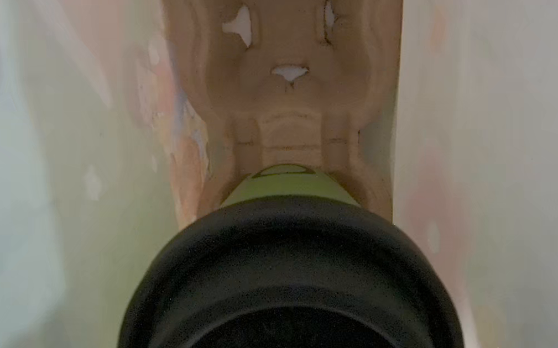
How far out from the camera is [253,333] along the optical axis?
0.236 ft

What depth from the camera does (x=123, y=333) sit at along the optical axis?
0.084m

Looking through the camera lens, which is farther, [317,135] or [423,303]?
[317,135]

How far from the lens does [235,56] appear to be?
0.202 metres

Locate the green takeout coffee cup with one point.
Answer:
[285,188]

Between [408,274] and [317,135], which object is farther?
[317,135]

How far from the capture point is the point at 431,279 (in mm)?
83

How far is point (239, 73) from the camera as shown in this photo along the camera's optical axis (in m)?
0.202

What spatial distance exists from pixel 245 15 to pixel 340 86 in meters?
0.063

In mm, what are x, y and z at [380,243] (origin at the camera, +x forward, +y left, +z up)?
(83, -23, -15)

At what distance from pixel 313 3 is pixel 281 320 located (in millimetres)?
171

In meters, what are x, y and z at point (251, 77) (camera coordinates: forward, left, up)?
(0.204, 0.014, 0.048)

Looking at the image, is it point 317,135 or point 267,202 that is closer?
point 267,202

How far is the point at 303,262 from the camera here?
7.6cm

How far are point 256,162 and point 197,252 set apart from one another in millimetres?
114

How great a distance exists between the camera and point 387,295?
75 mm

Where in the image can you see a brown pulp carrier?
(285,35)

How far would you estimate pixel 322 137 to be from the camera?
19.1 cm

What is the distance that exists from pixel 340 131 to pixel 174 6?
9.5 cm
